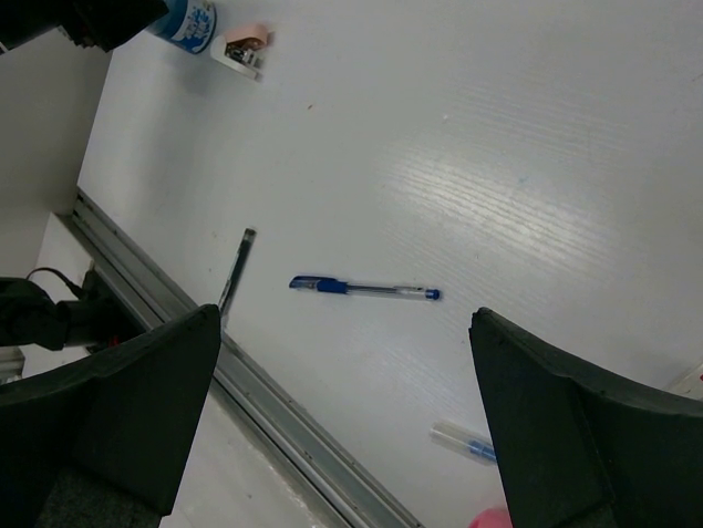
* **the blue pen at (364, 289) vs the stick at (235, 267) nearer:** blue pen
* **point (645, 228) vs point (386, 361) nearer:** point (645, 228)
* **point (72, 308) vs point (602, 189) nearer:** point (602, 189)
* **point (224, 158) vs point (612, 235) nearer:** point (612, 235)
* **depth to point (459, 294) (cm):** 31.3
* **d(point (224, 158), point (386, 361)) (cm):** 29.9
* **the blue pen at (364, 289)–the stick at (235, 267) distance (cm):** 16.6
